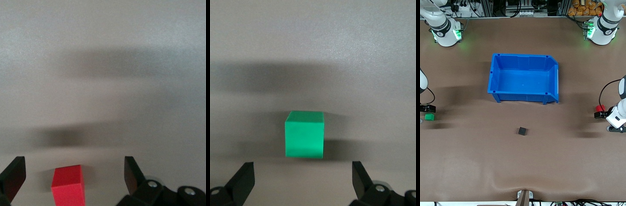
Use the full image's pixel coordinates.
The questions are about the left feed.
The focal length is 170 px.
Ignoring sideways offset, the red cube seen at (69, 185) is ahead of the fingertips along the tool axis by 0.02 m.
